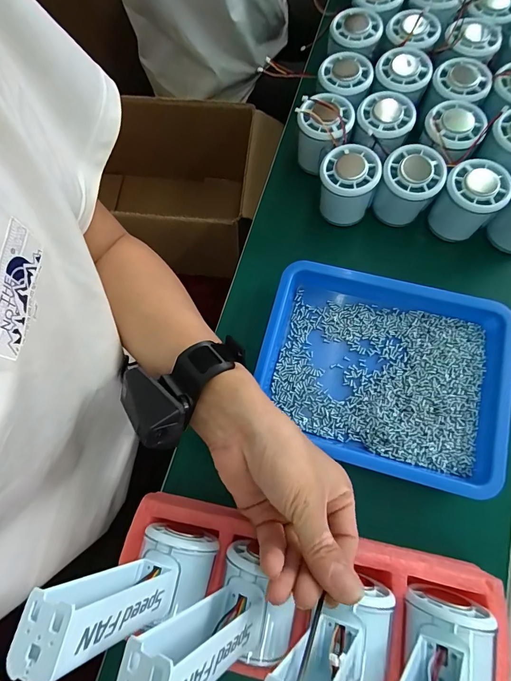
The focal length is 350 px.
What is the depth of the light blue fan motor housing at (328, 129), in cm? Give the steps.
Edge pixels: (317, 93), (317, 175)
Real span ~ 8.8 cm
Apparent span = 175 - 93 = 82 px
Depth = focal length * real span / apparent span = 350 * 8.8 / 82 = 37.6 cm
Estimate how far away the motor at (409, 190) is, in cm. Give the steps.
Edge pixels: (433, 149), (377, 219)
Real span ~ 9.1 cm
Apparent span = sqrt((433 - 377)**2 + (219 - 149)**2) = 90 px
Depth = focal length * real span / apparent span = 350 * 9.1 / 90 = 35.4 cm
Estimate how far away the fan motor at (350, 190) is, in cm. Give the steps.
Edge pixels: (350, 144), (350, 226)
Real span ~ 8.4 cm
Apparent span = 226 - 144 = 82 px
Depth = focal length * real span / apparent span = 350 * 8.4 / 82 = 35.9 cm
